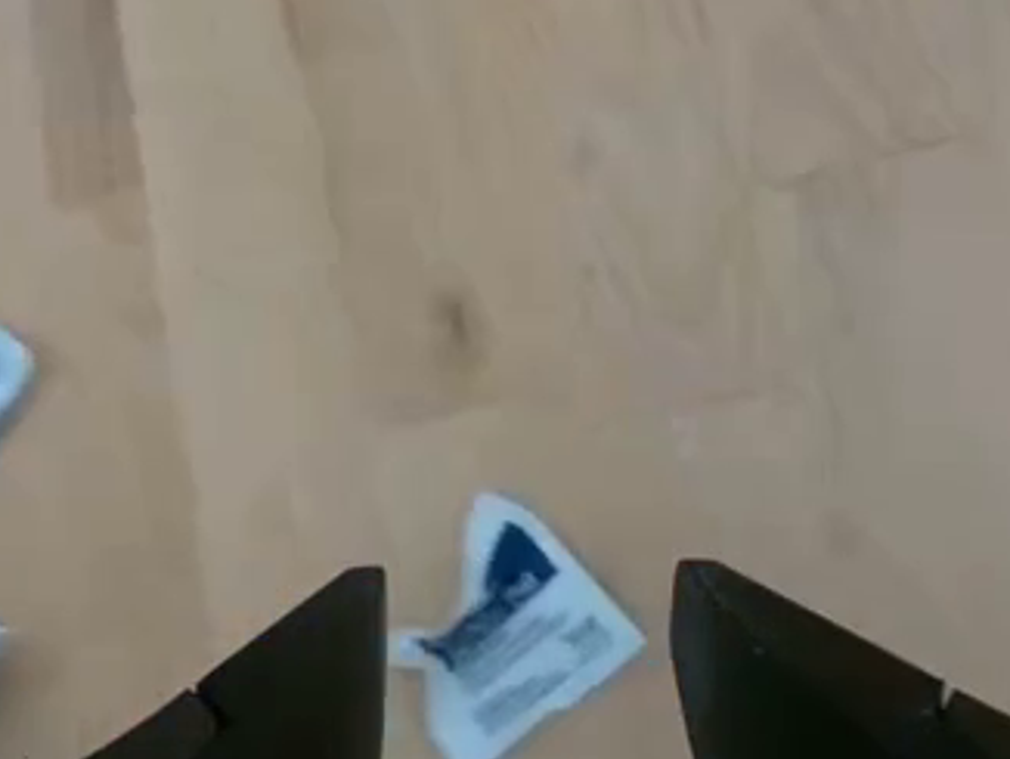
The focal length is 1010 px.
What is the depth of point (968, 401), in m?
0.20
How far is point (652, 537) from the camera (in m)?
0.21
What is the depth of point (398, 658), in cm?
22.2
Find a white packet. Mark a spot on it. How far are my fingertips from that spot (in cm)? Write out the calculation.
Where the fingertips would meet: at (524, 599), depth ~ 10.9 cm
White packet: at (543, 639), depth ~ 21.3 cm
Ahead = object depth - fingertip depth = 21.3 - 10.9 = 10.4 cm
Right of the fingertips ~ 1.4 cm
Down from the fingertips ~ 2.6 cm
Distance = sqrt(ahead**2 + right**2 + down**2) = sqrt(10.4**2 + 1.4**2 + 2.6**2) = 10.8 cm
